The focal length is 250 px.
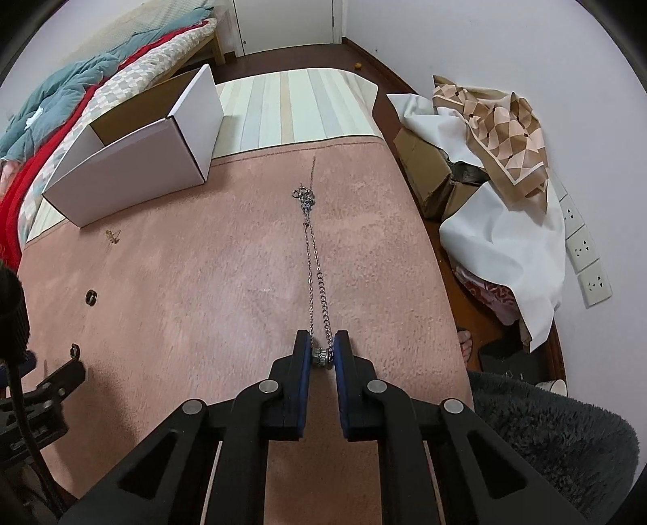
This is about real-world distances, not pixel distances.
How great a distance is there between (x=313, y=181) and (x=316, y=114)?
103 mm

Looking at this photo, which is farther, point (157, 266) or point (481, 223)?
point (481, 223)

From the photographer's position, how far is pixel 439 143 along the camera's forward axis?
1.743 feet

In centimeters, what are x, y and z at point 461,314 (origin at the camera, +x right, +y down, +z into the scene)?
(36.4, 10.4, 57.0)

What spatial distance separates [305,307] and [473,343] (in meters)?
0.585

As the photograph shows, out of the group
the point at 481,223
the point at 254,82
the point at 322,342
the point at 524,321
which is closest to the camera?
the point at 322,342

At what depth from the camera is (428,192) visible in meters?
0.587

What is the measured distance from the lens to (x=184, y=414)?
2.25 inches

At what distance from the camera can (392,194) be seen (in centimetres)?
17.1

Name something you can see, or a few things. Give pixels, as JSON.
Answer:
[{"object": "chain necklace", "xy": [323, 296]}]

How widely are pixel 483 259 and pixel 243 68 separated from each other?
1944mm

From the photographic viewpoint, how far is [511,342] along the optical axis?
52.2 cm

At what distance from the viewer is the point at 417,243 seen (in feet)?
0.505

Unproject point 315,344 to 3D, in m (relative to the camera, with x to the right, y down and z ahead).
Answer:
(-0.004, 0.037, 0.131)

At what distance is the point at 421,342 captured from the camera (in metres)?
0.129

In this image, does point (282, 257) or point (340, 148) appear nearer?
point (282, 257)

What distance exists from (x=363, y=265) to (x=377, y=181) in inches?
2.83

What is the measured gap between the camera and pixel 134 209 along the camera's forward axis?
0.581ft
